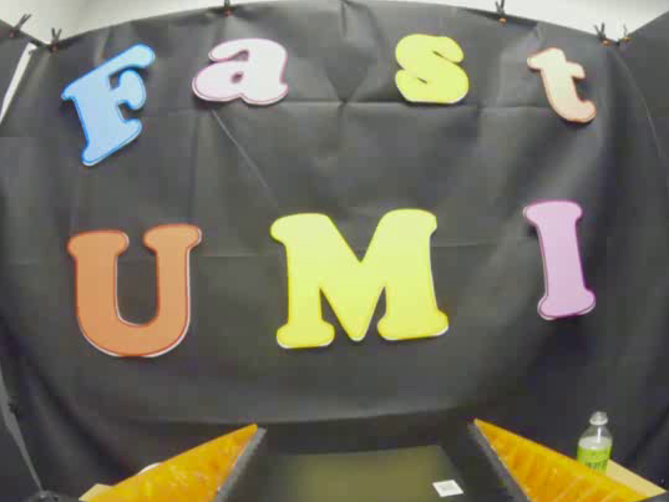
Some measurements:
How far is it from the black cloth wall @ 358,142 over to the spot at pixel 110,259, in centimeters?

62.3

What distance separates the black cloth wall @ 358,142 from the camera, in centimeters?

90.1

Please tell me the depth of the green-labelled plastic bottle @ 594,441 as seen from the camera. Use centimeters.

48.7

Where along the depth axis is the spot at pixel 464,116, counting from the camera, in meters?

0.939

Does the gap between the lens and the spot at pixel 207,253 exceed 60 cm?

Yes.

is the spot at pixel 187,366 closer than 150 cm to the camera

Yes.

